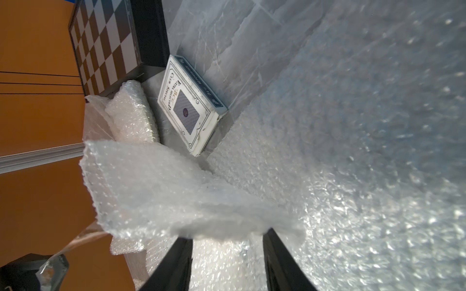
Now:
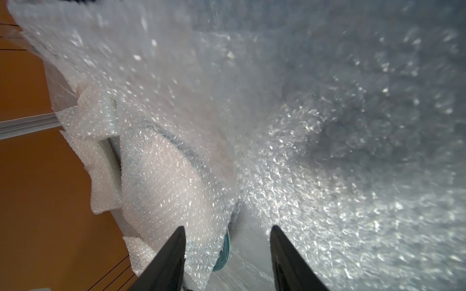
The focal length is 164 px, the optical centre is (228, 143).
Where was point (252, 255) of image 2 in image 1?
out of view
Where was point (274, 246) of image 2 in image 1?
on the gripper
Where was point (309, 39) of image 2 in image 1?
[352, 163]
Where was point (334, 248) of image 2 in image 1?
out of view
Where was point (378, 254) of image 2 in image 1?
out of view
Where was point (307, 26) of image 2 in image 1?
[350, 153]
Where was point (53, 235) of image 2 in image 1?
hidden
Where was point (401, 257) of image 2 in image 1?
out of view
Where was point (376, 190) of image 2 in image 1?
out of view
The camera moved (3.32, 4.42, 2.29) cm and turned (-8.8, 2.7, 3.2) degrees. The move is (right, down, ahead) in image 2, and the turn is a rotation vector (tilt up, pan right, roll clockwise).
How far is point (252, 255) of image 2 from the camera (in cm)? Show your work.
In image 1: out of view, so can't triangulate
Depth: about 19.6 cm
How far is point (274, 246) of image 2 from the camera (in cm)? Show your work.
In image 1: it moves with the camera, so can't triangulate
Depth: about 8.7 cm
